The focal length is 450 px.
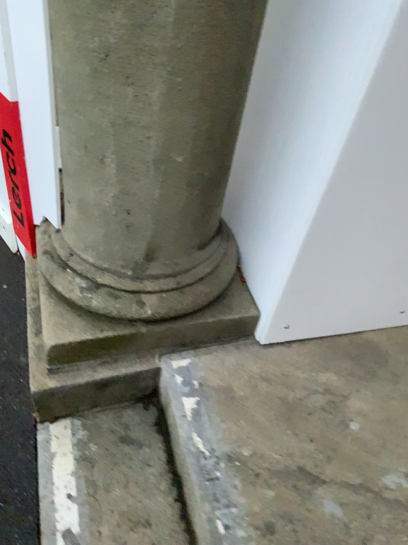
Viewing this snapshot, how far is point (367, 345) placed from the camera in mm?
1338

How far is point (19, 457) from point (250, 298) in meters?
0.75

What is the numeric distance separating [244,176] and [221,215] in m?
0.18

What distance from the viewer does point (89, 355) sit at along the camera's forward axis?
117 cm

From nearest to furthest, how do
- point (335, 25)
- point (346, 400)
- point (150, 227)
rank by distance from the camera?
point (335, 25)
point (150, 227)
point (346, 400)

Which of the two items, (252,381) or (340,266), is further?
(252,381)

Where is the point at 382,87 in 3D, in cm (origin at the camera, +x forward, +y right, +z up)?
(79, 31, 31)

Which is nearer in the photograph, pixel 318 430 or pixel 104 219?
pixel 104 219

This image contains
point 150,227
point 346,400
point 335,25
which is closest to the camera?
point 335,25

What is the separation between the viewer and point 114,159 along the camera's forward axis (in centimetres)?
90

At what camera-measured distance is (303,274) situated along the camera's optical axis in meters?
1.10

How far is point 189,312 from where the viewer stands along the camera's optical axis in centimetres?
120

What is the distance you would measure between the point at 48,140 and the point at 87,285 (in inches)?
13.8

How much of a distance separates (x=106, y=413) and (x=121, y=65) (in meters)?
0.89

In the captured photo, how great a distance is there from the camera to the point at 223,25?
0.77 metres

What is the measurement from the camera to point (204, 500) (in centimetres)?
97

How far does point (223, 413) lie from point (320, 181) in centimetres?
61

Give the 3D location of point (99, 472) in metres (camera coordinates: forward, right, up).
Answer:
(1.13, -0.26, -0.52)

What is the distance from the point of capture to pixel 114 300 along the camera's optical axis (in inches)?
43.5

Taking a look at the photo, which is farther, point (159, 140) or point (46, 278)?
point (46, 278)

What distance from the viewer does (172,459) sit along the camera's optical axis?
1.16 metres

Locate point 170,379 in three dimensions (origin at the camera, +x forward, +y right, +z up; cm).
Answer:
(117, -9, -29)

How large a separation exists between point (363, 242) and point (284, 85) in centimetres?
41
